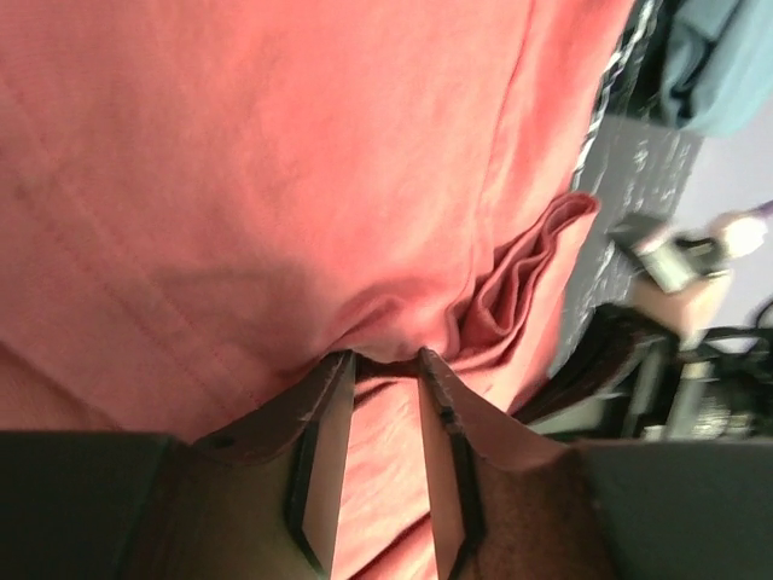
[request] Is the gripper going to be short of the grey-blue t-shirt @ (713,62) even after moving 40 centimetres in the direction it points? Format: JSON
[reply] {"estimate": false}
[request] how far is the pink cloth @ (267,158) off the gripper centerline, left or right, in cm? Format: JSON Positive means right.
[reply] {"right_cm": -2.6}
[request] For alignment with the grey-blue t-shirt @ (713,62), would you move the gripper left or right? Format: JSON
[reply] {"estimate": "right"}
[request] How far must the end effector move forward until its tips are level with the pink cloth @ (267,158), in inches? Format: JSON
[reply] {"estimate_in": 0.5}
